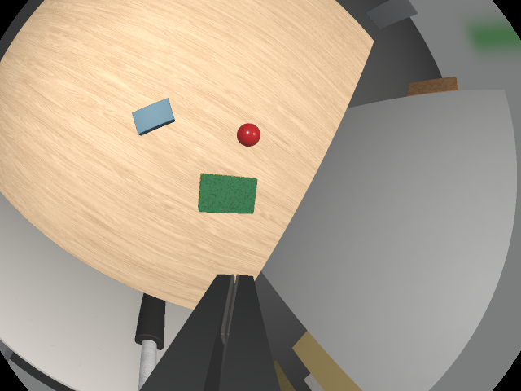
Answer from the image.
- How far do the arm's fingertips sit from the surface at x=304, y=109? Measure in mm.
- 433 millimeters
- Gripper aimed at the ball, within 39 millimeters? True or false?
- false
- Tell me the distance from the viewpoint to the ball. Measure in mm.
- 337 millimeters
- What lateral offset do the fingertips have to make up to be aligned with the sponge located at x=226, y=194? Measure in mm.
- 50 millimeters left
